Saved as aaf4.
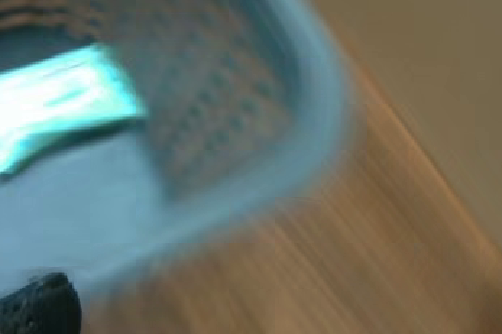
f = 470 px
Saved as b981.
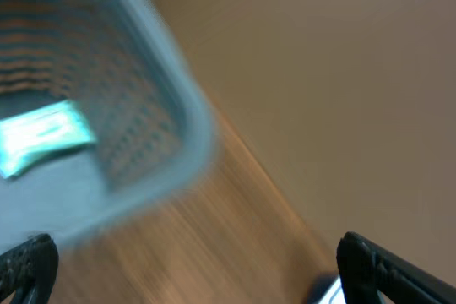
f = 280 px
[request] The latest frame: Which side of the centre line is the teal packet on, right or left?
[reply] left
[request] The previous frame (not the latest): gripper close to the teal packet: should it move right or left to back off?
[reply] right
